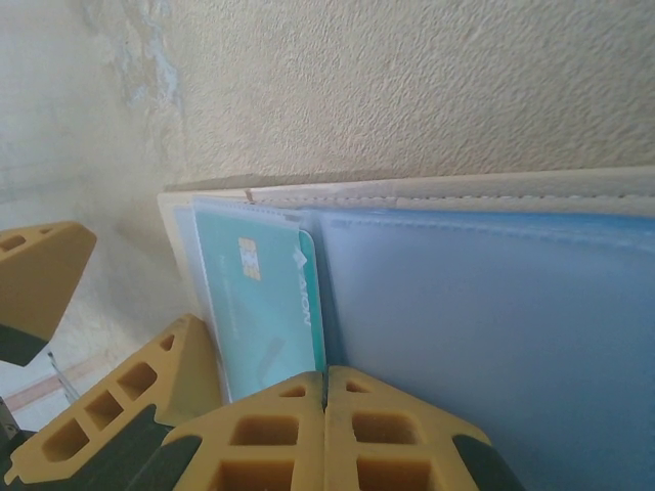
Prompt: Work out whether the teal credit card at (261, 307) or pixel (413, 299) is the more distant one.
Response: The teal credit card at (261, 307).

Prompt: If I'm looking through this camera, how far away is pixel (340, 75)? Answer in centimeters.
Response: Roughly 7.6 cm.

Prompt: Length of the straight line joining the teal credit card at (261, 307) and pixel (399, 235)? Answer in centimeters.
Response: Roughly 5.3 cm.

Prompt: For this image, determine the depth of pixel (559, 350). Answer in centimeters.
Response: Roughly 6.4 cm.

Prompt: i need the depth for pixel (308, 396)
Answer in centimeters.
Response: Roughly 7.7 cm.

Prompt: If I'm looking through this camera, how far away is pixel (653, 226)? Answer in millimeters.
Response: Roughly 50 mm.

